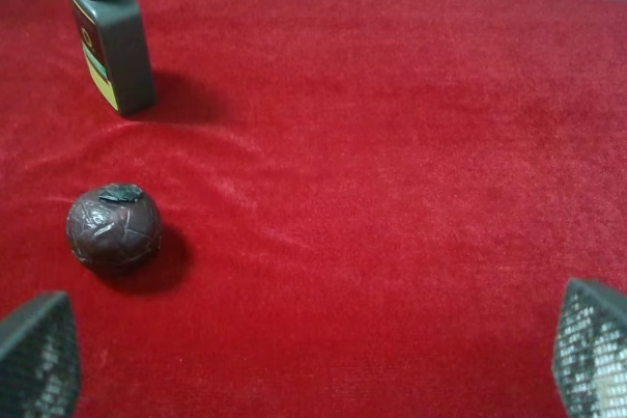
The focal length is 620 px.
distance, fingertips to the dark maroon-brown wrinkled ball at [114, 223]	28.9 cm
